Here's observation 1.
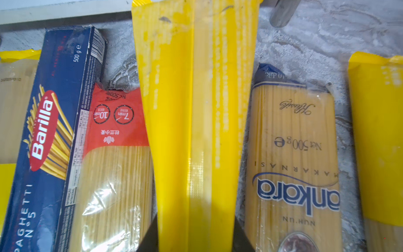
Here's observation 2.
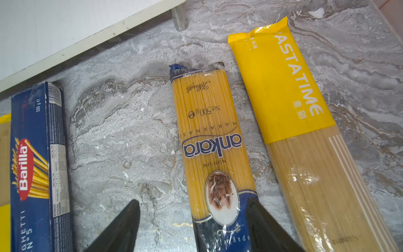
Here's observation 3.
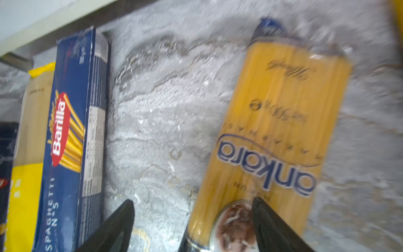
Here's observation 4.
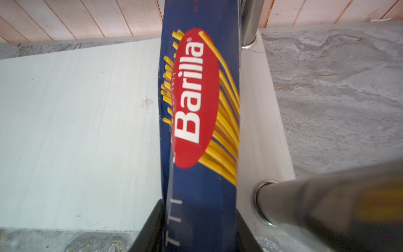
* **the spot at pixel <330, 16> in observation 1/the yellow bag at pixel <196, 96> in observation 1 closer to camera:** the yellow bag at pixel <196, 96> in observation 1
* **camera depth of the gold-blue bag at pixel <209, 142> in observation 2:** 19.3 cm
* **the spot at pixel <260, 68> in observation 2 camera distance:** 20.5 cm
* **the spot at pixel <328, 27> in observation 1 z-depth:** 20.5 cm
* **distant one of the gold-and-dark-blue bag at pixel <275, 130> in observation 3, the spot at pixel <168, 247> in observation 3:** the spot at pixel <168, 247> in observation 3
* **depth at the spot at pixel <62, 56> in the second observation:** 20.6 cm
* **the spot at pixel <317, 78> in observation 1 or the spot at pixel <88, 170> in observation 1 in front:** the spot at pixel <88, 170> in observation 1
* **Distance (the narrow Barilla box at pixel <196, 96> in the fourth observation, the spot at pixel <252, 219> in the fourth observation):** 9.5 cm
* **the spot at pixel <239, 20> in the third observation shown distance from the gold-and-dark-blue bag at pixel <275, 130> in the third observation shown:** 13.2 cm
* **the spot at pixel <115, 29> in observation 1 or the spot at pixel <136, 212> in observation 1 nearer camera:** the spot at pixel <136, 212> in observation 1
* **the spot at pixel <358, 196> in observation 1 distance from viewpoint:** 16.6 cm
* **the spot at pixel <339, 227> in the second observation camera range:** 16.2 cm
